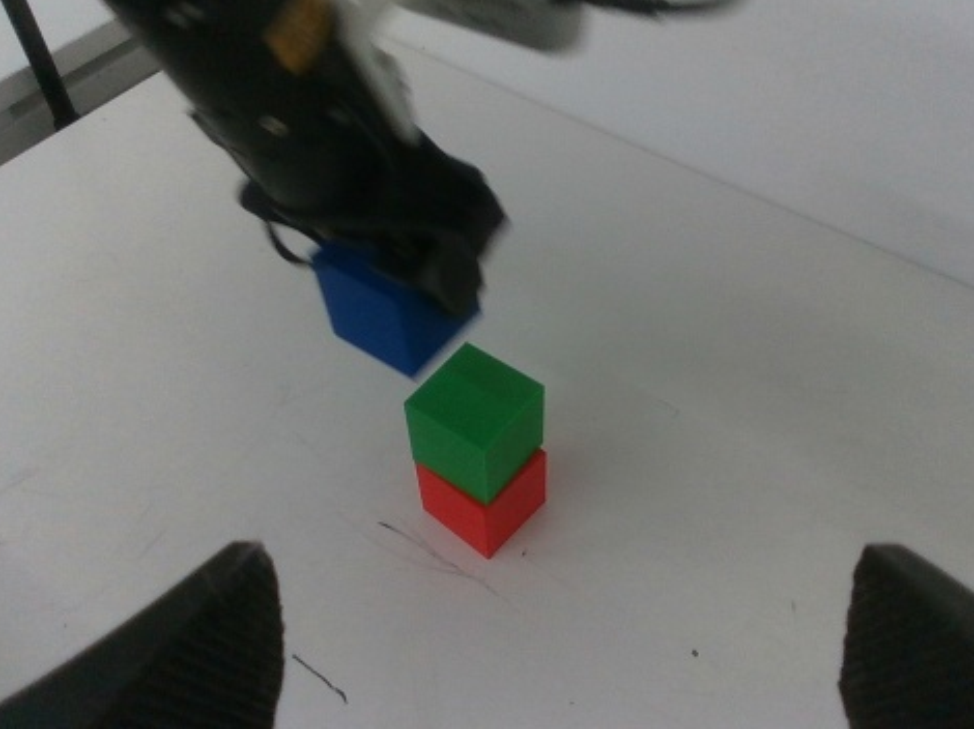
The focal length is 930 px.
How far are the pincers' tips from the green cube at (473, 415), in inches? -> roughly 13.0in
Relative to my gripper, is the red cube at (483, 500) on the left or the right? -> left
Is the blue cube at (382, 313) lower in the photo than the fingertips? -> no
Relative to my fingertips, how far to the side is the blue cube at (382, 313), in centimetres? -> left by 5.9cm
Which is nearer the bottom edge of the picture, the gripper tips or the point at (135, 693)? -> the point at (135, 693)
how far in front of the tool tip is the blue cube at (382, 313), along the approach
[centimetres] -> roughly 24.8cm
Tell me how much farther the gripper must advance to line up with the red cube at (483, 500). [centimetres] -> roughly 31.8cm
